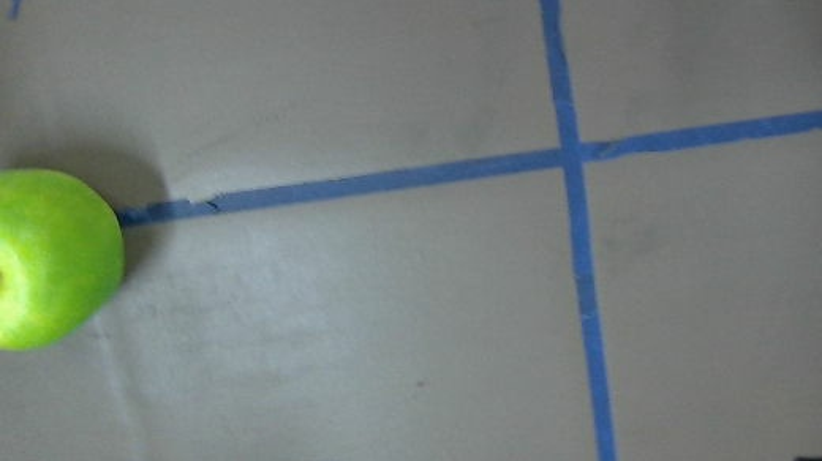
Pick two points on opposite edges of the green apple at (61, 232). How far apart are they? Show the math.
Real size: about 7.6 cm
Opposite edges: (61, 172), (61, 337)
Apparent size = 337 - 172 = 165 px
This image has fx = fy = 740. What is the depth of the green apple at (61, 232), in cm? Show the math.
Depth = focal length * real size / apparent size = 740 * 7.6 / 165 = 34.1 cm
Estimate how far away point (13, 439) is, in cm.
38.8
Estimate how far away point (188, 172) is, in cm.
35.9
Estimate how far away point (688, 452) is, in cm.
40.2
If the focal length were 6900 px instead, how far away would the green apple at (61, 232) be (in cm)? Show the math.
Depth = focal length * real size / apparent size = 6900 * 7.6 / 165 = 317.8 cm
